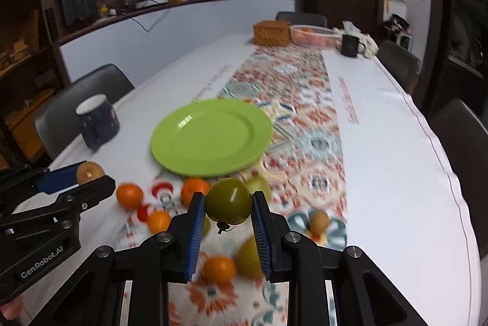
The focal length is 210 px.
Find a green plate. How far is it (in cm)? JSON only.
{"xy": [214, 136], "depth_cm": 38.1}
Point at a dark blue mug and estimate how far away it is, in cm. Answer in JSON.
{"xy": [99, 123], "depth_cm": 37.4}
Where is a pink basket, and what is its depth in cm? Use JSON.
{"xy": [318, 37], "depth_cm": 81.8}
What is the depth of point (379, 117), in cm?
40.3
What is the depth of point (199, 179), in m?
0.27
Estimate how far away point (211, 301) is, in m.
0.17
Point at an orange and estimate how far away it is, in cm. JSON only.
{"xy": [220, 268], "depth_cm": 18.1}
